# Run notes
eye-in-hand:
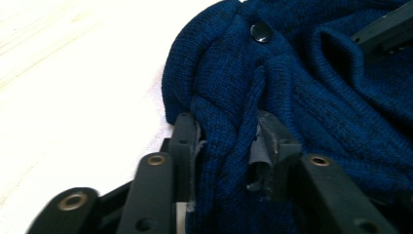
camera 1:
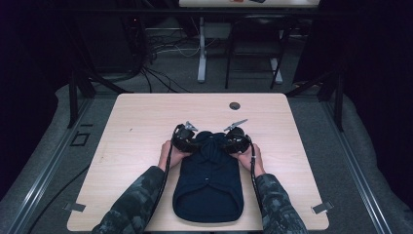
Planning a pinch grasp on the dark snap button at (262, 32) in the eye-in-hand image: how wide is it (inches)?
approx. 0.4 inches
